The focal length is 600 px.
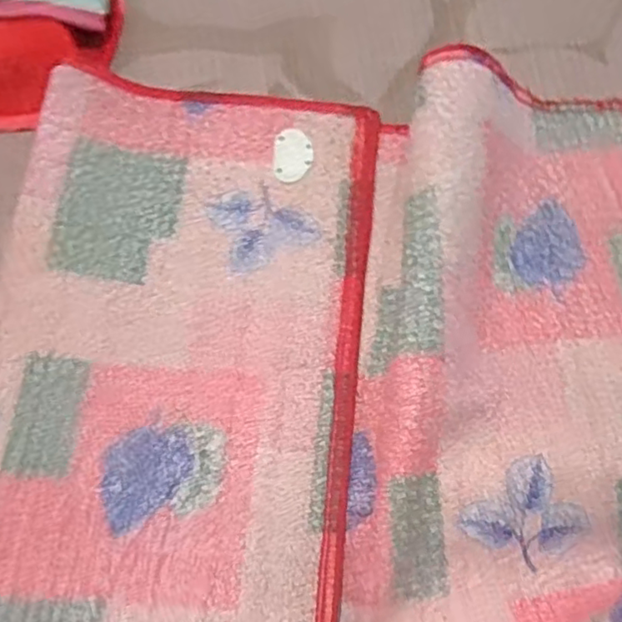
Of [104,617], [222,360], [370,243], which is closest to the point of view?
[104,617]

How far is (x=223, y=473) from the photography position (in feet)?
2.245

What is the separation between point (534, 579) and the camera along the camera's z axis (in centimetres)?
63.8

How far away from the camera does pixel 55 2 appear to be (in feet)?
3.205

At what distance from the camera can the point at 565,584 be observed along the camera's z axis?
0.634 m

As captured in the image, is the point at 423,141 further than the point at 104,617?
Yes

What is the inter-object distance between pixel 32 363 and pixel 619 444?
2.368 feet

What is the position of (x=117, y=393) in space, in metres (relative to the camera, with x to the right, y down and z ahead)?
(-0.238, 0.113, 0.758)

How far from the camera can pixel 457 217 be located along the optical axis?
0.745 meters

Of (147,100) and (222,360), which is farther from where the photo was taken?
(147,100)

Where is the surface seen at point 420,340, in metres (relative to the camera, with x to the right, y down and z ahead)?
(0.129, 0.042, 0.694)

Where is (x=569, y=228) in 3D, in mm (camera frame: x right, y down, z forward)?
(351, -99, 831)

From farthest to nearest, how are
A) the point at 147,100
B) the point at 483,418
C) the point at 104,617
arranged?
1. the point at 147,100
2. the point at 483,418
3. the point at 104,617

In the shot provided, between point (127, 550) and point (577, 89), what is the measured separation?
0.910 m

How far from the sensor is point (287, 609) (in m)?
0.608

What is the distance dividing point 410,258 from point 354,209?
0.154 meters

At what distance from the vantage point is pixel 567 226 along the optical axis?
2.738 ft

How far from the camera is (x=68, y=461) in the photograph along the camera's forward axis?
71.2 cm

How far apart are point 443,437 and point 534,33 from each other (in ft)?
2.188

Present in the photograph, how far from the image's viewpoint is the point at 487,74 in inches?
32.49

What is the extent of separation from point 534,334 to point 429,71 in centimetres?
34.8

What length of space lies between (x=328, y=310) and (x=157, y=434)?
0.869 ft

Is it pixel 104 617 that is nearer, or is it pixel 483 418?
pixel 104 617
